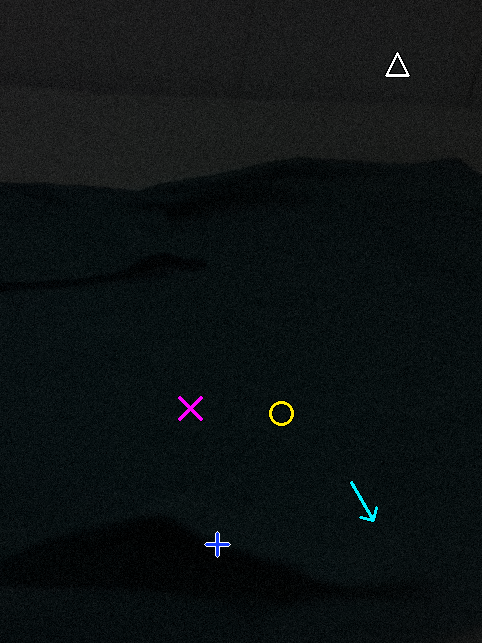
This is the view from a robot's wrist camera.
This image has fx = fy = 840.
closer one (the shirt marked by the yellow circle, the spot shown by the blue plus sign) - The spot shown by the blue plus sign
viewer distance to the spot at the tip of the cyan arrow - 0.292m
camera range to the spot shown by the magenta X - 0.343m
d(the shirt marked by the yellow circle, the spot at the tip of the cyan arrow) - 0.074m
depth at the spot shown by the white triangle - 1.191m
